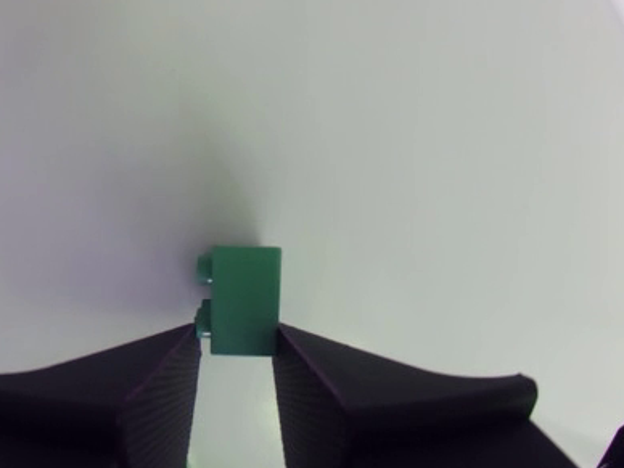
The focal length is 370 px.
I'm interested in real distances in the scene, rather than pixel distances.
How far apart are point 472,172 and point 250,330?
0.14 m

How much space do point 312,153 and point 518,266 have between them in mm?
133

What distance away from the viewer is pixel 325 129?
14.5cm

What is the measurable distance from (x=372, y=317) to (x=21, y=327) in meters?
0.14

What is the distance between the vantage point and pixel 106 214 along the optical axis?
116 millimetres

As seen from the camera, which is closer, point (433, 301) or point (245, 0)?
point (245, 0)

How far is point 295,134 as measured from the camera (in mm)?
140

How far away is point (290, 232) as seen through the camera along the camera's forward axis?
138 millimetres

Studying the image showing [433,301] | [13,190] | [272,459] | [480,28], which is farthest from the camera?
[480,28]

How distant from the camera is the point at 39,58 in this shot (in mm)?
105

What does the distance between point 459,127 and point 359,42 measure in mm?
64

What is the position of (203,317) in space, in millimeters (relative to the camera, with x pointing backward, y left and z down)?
(-100, 31, 24)

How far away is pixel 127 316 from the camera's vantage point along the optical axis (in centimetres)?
11.7

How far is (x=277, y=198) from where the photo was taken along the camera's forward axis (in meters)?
0.14

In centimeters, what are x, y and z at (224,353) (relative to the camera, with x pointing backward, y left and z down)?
(-9.7, 2.4, 3.4)

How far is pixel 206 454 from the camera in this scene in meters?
0.12

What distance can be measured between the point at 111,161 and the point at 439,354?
6.48 inches

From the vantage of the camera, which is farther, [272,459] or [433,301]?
[433,301]

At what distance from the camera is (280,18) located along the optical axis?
141mm

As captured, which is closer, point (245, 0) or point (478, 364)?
point (245, 0)

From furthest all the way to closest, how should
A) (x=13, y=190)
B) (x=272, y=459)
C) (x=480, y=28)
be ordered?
(x=480, y=28)
(x=272, y=459)
(x=13, y=190)

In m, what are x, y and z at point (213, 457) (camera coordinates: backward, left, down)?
(-0.125, 0.036, 0.091)

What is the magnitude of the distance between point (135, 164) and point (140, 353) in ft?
0.26
